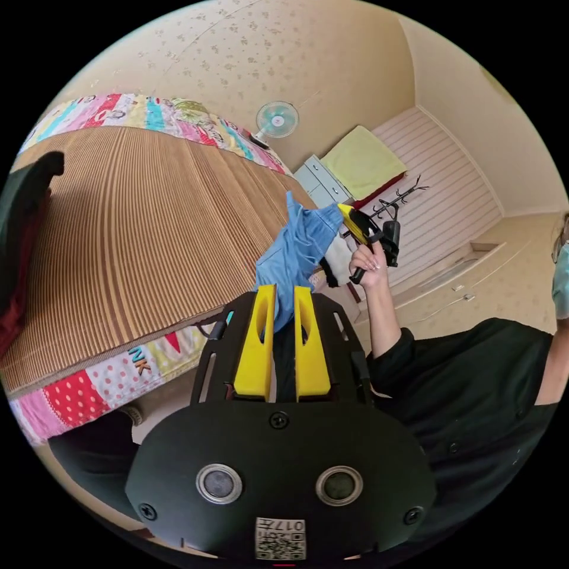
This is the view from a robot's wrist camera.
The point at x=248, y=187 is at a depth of 76.1 centimeters.
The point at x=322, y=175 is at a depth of 214.5 centimeters.
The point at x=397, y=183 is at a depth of 200.5 centimeters.
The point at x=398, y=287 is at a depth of 258.1 centimeters.
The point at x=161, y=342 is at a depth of 25.8 centimeters.
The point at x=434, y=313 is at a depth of 114.3 centimeters.
